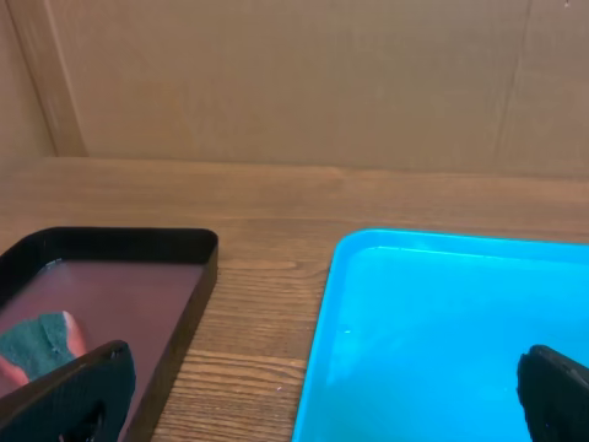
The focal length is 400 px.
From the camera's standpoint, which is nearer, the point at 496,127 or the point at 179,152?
the point at 496,127

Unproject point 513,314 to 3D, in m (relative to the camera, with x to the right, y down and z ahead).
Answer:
(0.185, 0.080, 0.322)

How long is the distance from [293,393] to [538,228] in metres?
0.343

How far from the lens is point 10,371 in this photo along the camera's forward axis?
0.940 feet

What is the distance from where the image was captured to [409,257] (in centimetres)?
39.8

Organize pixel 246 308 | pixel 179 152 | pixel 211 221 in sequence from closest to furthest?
pixel 246 308
pixel 211 221
pixel 179 152

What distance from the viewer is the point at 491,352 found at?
290mm

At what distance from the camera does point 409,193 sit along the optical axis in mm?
529

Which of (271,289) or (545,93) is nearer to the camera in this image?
(271,289)

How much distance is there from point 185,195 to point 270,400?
34.2 centimetres

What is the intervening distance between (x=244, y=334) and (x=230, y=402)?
0.061m

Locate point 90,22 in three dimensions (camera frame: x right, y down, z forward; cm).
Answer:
(-29.5, -28.8, 60.0)

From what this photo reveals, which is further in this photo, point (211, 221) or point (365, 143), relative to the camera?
point (365, 143)

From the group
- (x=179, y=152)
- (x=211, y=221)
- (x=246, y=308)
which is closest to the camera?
(x=246, y=308)

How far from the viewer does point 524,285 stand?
13.86 inches

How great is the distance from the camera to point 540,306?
328mm

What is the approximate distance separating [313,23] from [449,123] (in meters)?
0.235

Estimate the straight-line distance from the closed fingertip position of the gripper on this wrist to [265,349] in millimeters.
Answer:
228

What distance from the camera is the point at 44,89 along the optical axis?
66.7 cm

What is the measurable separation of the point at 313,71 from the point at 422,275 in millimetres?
341

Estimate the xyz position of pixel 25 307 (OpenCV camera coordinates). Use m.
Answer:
(-0.232, 0.075, 0.362)

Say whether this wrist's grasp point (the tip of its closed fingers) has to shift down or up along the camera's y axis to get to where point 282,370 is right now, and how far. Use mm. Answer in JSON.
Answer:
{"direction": "down", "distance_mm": 76}

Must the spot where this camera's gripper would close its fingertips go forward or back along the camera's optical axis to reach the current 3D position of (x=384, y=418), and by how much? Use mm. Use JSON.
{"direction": "forward", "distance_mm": 157}

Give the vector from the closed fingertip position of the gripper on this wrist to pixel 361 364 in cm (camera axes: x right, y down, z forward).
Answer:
(4.2, 7.1, 19.5)

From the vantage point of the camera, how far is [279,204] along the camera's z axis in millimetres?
516

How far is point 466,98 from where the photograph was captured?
53.9 centimetres

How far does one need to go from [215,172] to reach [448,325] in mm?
418
